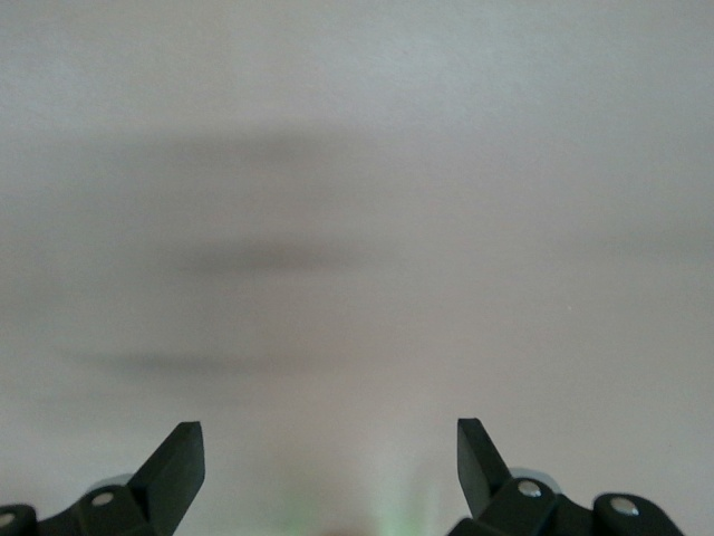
Which is nearest the camera out of point (254, 249) and point (74, 494)?
point (254, 249)
Which is nearest the camera out of point (599, 293) and point (637, 108)?
point (637, 108)
How far off is point (578, 191) from whoever took this picture?
46 cm
